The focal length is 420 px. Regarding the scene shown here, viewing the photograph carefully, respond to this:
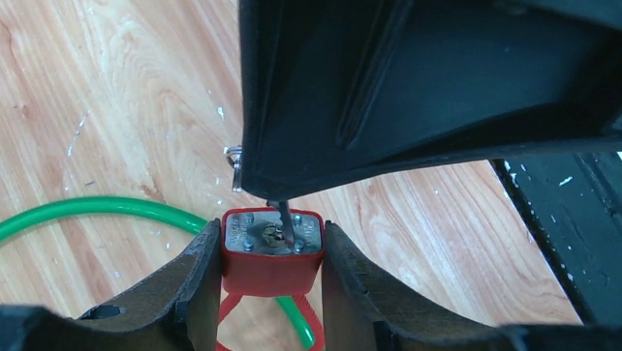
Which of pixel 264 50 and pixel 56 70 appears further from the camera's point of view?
pixel 56 70

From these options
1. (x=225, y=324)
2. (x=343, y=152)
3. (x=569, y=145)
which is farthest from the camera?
(x=225, y=324)

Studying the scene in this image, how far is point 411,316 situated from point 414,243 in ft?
0.670

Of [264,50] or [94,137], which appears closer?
[264,50]

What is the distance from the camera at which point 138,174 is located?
0.276 m

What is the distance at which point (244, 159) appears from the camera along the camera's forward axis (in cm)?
10.9

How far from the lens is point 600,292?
268 millimetres

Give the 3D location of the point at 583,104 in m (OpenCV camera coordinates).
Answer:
(0.046, -0.012, 0.075)

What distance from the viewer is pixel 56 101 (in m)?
0.281

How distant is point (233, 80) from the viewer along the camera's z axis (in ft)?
0.922

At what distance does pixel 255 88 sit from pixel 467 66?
4.0cm

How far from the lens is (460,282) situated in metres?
0.269

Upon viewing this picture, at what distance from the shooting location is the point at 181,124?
27.9cm

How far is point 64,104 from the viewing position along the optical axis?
0.281m

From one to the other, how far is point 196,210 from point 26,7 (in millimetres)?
195

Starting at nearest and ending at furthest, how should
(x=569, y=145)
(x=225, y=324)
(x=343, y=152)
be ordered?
(x=569, y=145)
(x=343, y=152)
(x=225, y=324)

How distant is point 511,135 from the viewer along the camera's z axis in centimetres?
8.1

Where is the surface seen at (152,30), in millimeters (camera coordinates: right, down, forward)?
(-110, -101, 285)

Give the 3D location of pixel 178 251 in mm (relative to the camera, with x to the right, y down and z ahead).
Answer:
(-88, 51, 272)

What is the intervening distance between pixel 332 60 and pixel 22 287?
0.970 feet

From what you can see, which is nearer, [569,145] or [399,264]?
[569,145]

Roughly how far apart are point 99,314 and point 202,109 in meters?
0.225
